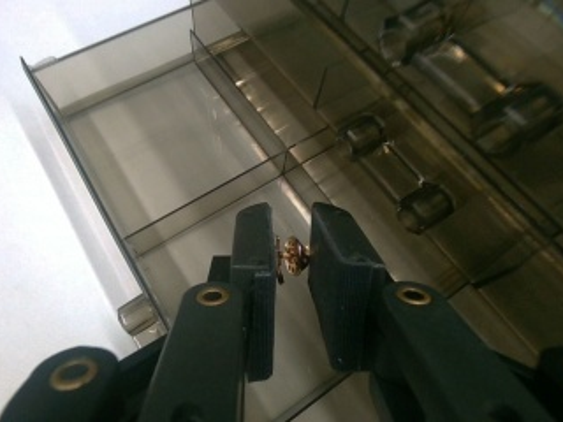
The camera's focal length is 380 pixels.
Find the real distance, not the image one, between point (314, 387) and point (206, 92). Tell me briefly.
My estimate is 129 mm.
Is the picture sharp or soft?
The picture is rather soft and grainy, with blurry details toward the upper right.
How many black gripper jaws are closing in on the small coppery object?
Two
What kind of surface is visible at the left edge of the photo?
It is a plain white surface.
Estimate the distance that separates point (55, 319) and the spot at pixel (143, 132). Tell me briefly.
81 mm
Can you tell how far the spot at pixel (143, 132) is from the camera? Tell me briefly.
The camera is 160 mm from the spot at pixel (143, 132).
